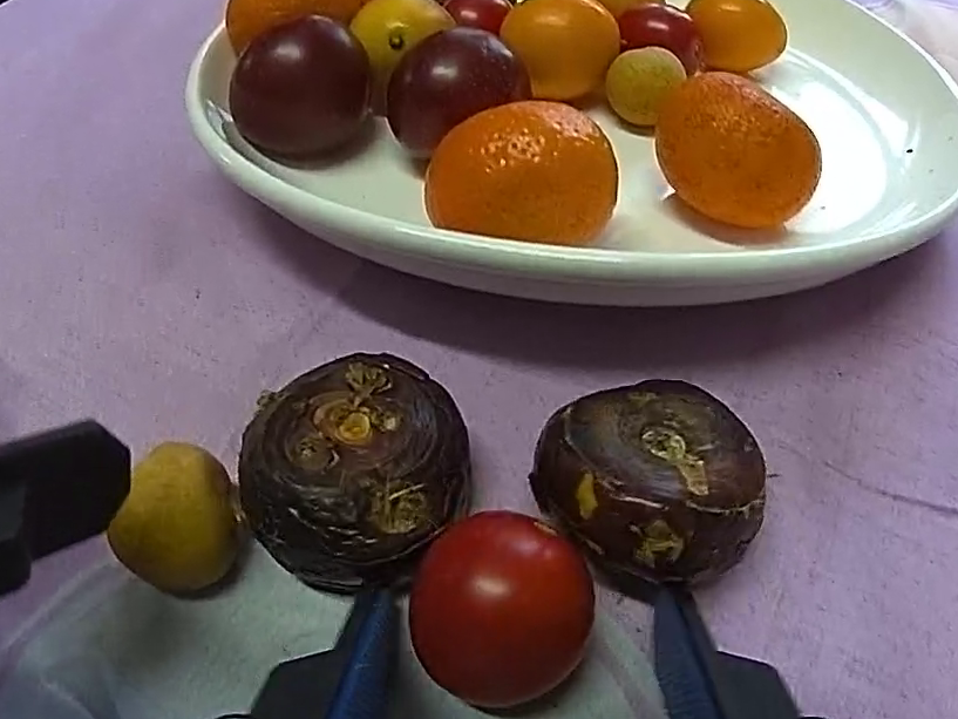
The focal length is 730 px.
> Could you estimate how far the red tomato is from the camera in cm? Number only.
10.2
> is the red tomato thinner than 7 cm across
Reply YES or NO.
YES
